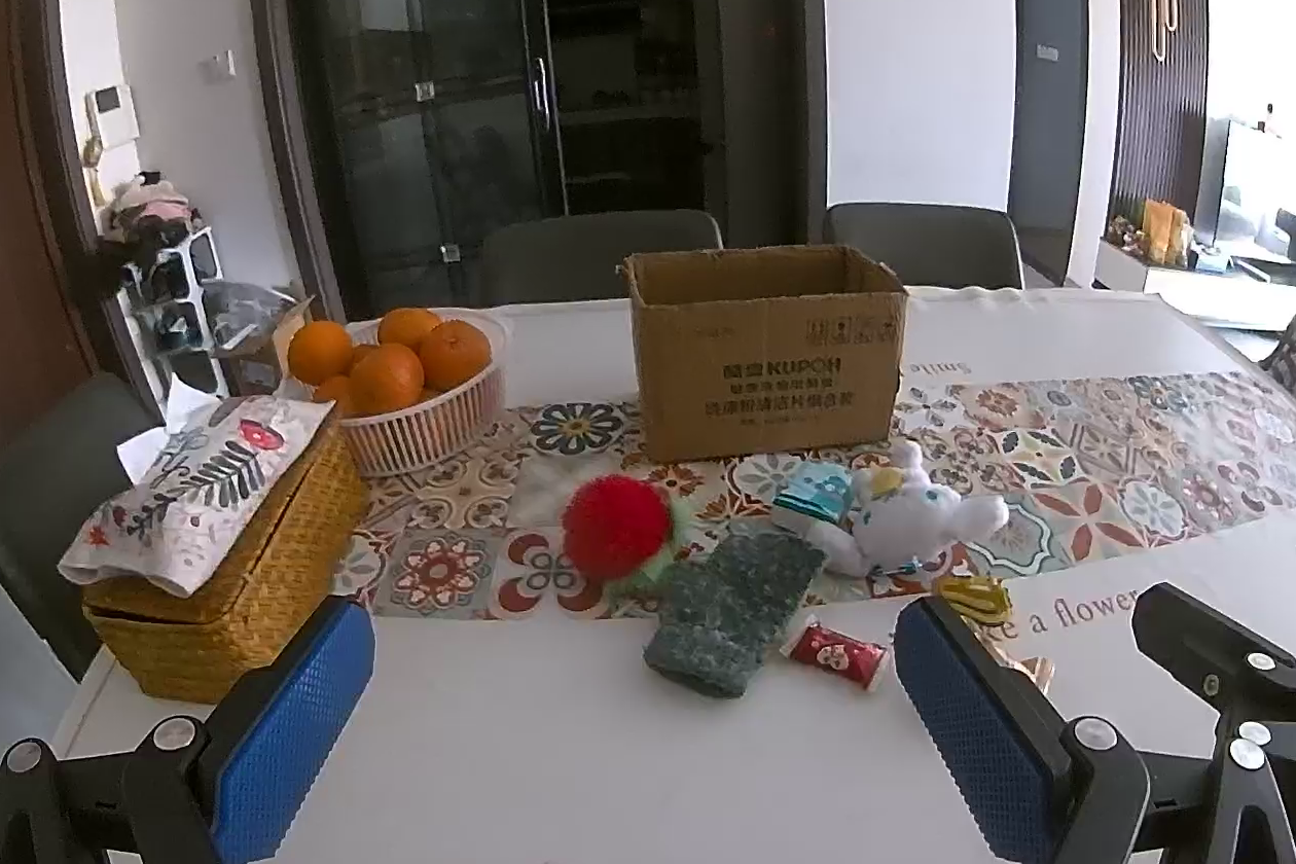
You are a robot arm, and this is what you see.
Query: Point to the open cardboard box.
Result: [765, 351]
Query: Give the pixel coordinates of a white plush toy.
Result: [911, 520]
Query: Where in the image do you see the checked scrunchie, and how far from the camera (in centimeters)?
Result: This image doesn't seem to have a checked scrunchie in it.
Query: Locate the red pompom and estimate the distance from the camera (centimeters).
Result: [616, 528], 43.0 cm
